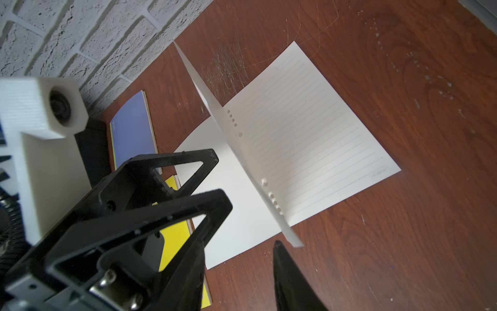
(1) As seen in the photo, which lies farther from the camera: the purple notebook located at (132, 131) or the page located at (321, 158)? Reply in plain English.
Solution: The purple notebook sits farther back.
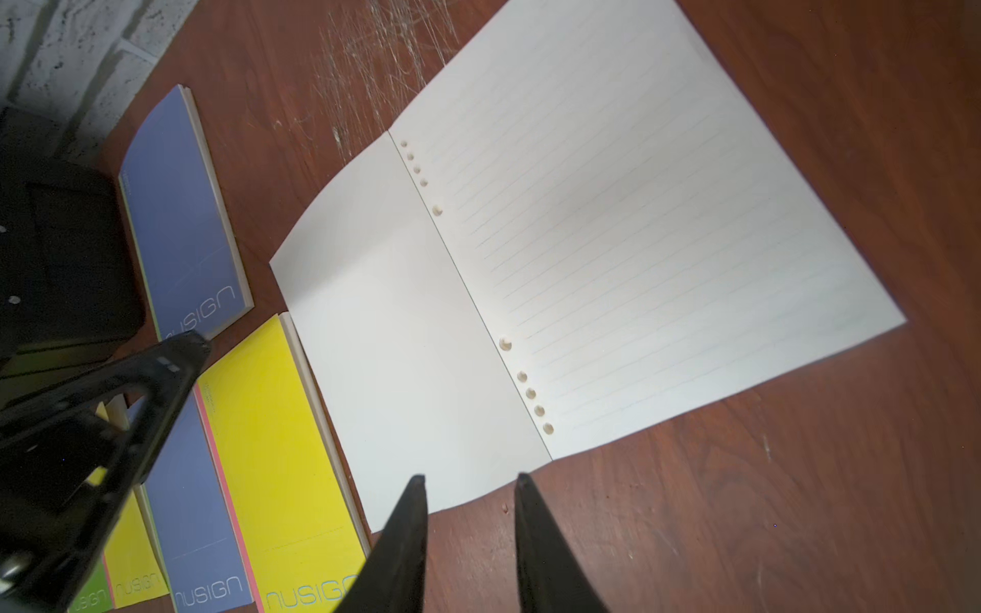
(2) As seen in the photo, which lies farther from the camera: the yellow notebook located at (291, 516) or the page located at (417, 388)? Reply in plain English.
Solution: The yellow notebook sits farther back.
